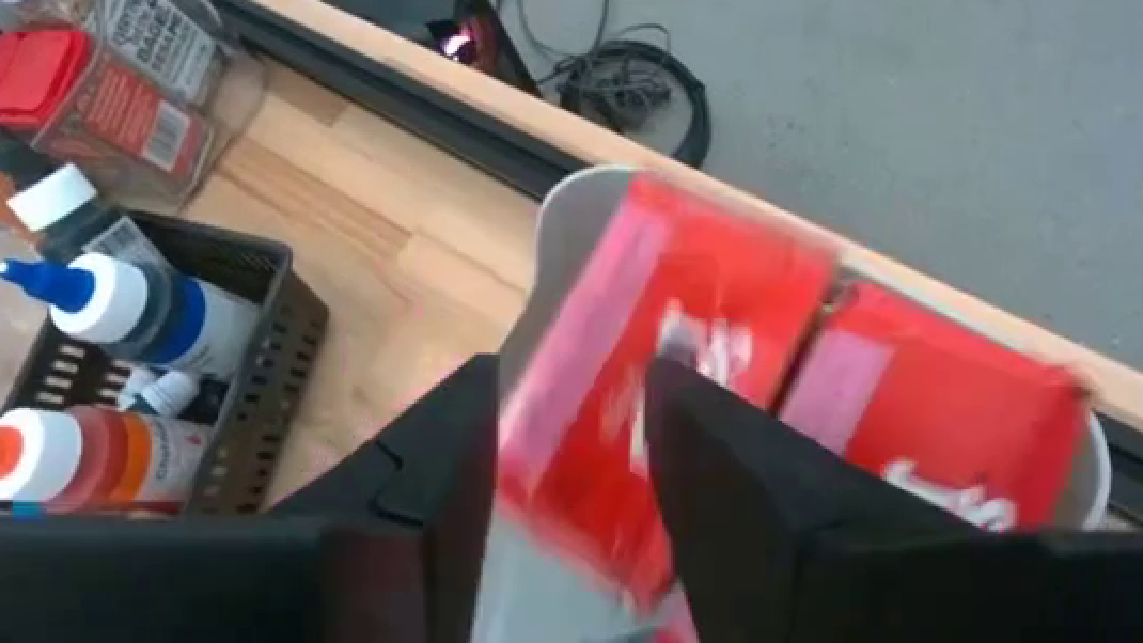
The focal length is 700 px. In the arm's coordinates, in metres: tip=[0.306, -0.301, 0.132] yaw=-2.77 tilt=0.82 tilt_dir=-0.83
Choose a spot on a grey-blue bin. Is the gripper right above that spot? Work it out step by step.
Grey-blue bin: pixel (577, 225)
Spot straight below the gripper: (609, 396)
Error right in the image ≈ -0.019 m
Error up in the image ≈ 0.060 m
Image right, in the arm's axes = (cos(yaw), sin(yaw)) = (cos(-2.77), sin(-2.77)) = (-0.932, -0.363)
Image up, in the arm's axes = (-sin(yaw), cos(yaw)) = (0.363, -0.932)
Move = error right × image right + error up × image up = -0.019 × (-0.932, -0.363) + 0.060 × (0.363, -0.932) = (0.039, -0.049) m
Goal = tip + move = (0.306, -0.301) + (0.039, -0.049) = (0.345, -0.350) m
Distance to move = √(0.039² + (-0.049)²) = 0.063 m
Lined up (within 0.02 m)? 0.063 ≥ 0.02, so no
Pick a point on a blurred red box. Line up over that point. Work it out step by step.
Blurred red box: pixel (595, 391)
Spot straight below the gripper: (609, 396)
Error right in the image ≈ -0.003 m
Error up in the image ≈ 0.001 m
Image right, in the arm's axes = (cos(yaw), sin(yaw)) = (cos(-2.77), sin(-2.77)) = (-0.932, -0.363)
Image up, in the arm's axes = (-sin(yaw), cos(yaw)) = (0.363, -0.932)
Move = error right × image right + error up × image up = -0.003 × (-0.932, -0.363) + 0.001 × (0.363, -0.932) = (0.003, 0.000) m
Goal = tip + move = (0.306, -0.301) + (0.003, 0.000) = (0.309, -0.301) m
Distance to move = √(0.003² + 0.000²) = 0.003 m
Lined up before the move (within 0.02 m)? 0.003 < 0.02, so yes
